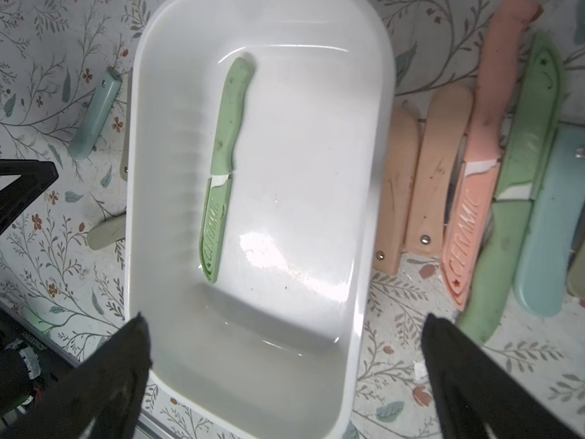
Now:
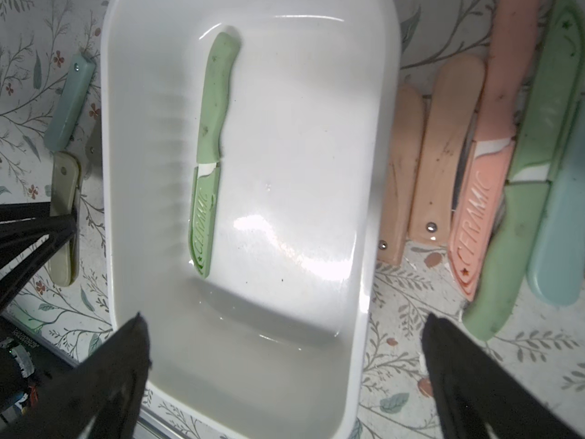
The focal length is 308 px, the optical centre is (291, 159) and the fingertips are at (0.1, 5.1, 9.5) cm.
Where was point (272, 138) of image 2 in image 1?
[280, 154]
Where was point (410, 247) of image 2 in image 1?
[406, 258]
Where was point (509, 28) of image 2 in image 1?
[494, 63]
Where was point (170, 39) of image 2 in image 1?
[193, 62]
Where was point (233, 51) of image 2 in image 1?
[248, 74]
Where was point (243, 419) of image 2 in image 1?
[247, 418]
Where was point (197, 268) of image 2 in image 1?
[206, 274]
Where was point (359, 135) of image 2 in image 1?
[359, 154]
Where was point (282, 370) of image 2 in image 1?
[283, 374]
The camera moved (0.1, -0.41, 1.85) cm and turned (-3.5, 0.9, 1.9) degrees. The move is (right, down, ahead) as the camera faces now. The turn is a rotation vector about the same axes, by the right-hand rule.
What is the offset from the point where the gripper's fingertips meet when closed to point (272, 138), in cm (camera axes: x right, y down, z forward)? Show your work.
Same point in image 1: (280, 154)
Lens distortion: small
With the camera's turn undone = (280, 154) rotated by (3.5, -0.9, -1.9) degrees = (275, 136)
Shift in x = 275 − 272 = 3 px, too small to triangulate
Estimated depth ≈ 21.2 cm
Right of the camera = (x − centre x) × depth / focal length = (272 − 291) × 21.2 / 308 = -1.3 cm
Down from the camera = (y − centre y) × depth / focal length = (138 − 159) × 21.2 / 308 = -1.4 cm
Offset = (right, down, depth) − fingertips = (-1.3, -1.4, 21.2) − (0.1, 5.1, 9.5) = (-1.4, -6.5, 11.7) cm
Between the fingers? no
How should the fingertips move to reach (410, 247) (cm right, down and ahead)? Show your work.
Same point in image 1: (406, 258)
Lens distortion: small
With the camera's turn undone = (406, 258) rotated by (3.5, -0.9, -1.9) degrees = (401, 233)
Shift in y = 233 − 247 = -14 px
Pixels from centre = 233 − 159 = 74 px
Depth = (focal length × move down − pixels from centre × move ahead) / shift = (308 × (-0.41) − 74 × 1.85) / (-14) = (-126.28 − 136.9) / (-14) = -263.18 / (-14) = 18.8 cm
Right of the camera ≈ 7.3 cm
Down from the camera ≈ 5.0 cm
Offset = (right, down, depth) − fingertips = (7.3, 5.0, 18.8) − (0.1, 5.1, 9.5) = (7.2, -0.1, 9.3) cm
Between the fingers? no
